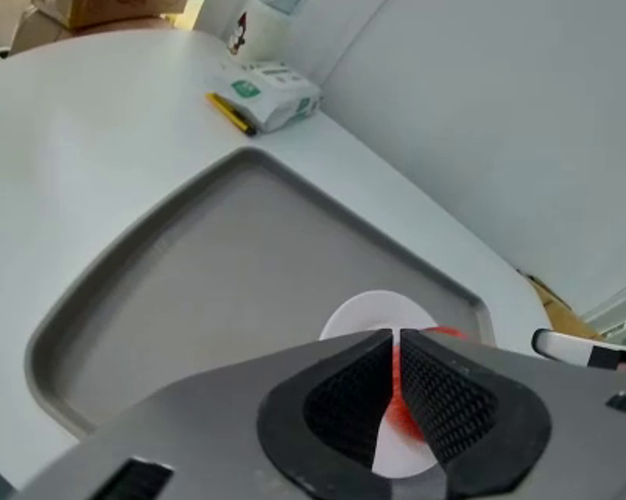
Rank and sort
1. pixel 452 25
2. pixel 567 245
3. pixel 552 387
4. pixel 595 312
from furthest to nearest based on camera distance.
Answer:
pixel 595 312
pixel 567 245
pixel 452 25
pixel 552 387

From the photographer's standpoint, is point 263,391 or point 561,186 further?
point 561,186

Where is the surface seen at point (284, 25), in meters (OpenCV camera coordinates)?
(-0.078, -0.368, 0.307)

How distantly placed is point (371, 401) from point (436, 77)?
0.591m

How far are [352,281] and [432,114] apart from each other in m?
0.476

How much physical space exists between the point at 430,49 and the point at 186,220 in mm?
552

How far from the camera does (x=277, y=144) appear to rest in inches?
12.57

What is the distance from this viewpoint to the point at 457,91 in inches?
15.37

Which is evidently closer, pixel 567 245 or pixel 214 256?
pixel 214 256

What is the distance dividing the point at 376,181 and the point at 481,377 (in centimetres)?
38.7

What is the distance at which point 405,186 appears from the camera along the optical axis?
1.492ft

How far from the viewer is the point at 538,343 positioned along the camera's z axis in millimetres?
146

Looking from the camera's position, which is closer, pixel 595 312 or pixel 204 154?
pixel 204 154

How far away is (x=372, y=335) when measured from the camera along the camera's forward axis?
0.102m

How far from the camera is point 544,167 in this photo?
41.9 centimetres

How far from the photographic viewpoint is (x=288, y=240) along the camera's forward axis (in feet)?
0.738

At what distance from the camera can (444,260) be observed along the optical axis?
365mm

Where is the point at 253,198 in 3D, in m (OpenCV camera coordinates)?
(-0.059, -0.048, 0.230)

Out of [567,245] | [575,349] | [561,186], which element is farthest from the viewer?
[567,245]

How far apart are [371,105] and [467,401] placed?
0.588 meters

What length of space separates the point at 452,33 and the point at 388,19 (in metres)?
0.143

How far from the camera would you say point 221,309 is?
169 millimetres

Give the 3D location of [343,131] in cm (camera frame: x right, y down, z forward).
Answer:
(5.2, -24.3, 44.7)
